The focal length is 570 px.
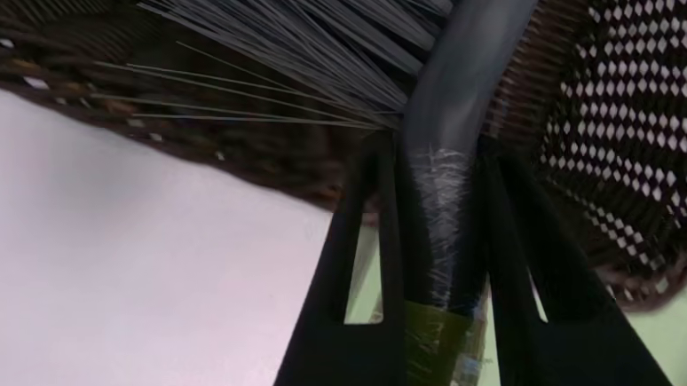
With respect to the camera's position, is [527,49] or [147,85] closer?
[147,85]

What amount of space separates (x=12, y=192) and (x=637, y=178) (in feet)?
0.84

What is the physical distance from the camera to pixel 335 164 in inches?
6.73

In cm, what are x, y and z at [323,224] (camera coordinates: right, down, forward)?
(-0.9, 1.5, 27.1)

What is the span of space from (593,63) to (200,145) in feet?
0.68

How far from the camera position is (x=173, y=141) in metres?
0.16

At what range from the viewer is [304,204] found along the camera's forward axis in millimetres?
268

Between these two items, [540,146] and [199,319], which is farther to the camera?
[540,146]

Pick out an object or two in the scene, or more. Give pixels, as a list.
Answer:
- brush [454,65]

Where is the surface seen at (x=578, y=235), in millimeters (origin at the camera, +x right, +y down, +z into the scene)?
(95, 17, 225)

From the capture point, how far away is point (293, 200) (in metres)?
0.27

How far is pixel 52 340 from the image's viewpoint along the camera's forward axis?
24.6 cm

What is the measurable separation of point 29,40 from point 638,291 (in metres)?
0.21

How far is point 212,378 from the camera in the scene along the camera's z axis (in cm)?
26.5

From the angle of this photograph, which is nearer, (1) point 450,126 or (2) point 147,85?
(1) point 450,126

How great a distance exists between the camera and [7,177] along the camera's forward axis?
23.5 centimetres

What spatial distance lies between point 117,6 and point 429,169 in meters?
0.16

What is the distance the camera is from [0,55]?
143 mm
